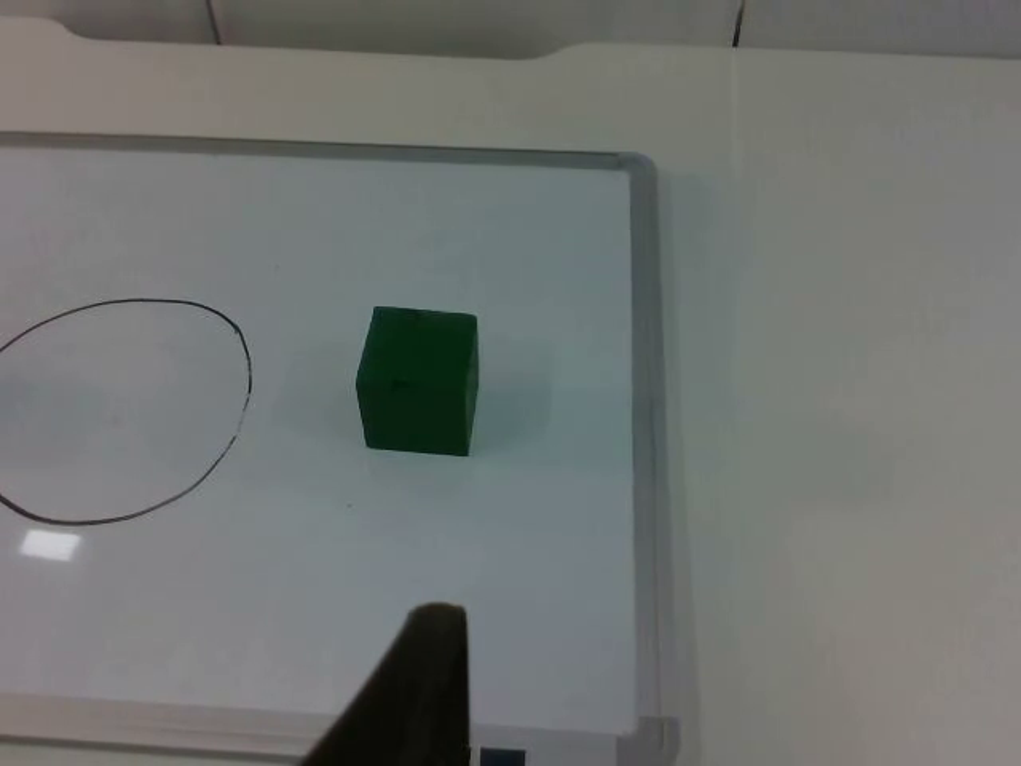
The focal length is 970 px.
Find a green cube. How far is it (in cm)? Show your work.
Pixel: (418, 380)
Opposite edges: (411, 452), (423, 311)
Size in the image = sqrt((423 - 411)**2 + (452 - 311)**2) = 142 px
Real size ~ 6.8 cm
Depth = focal length * real size / size in the image = 970 * 6.8 / 142 = 46.5 cm
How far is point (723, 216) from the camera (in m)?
0.587
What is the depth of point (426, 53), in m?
0.752
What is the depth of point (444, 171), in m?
0.611
